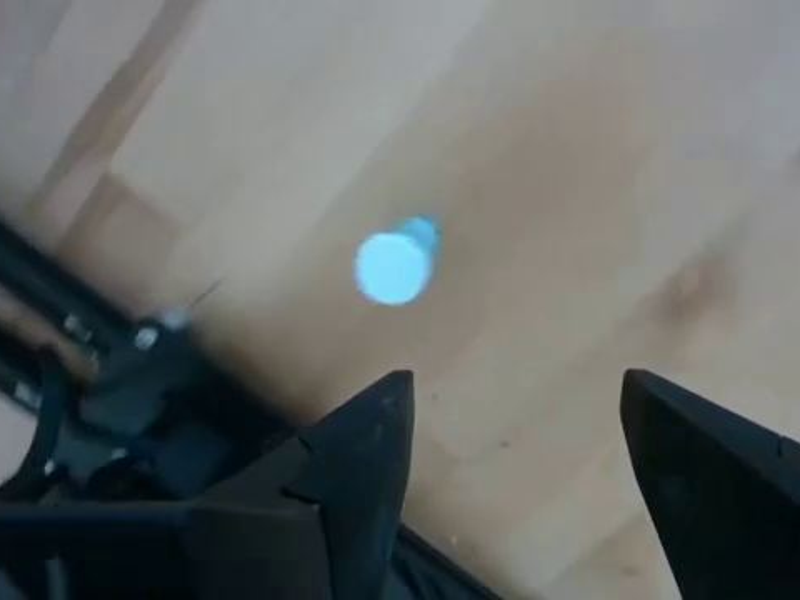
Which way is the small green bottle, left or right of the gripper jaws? Left
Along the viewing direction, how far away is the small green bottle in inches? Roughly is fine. 8 in
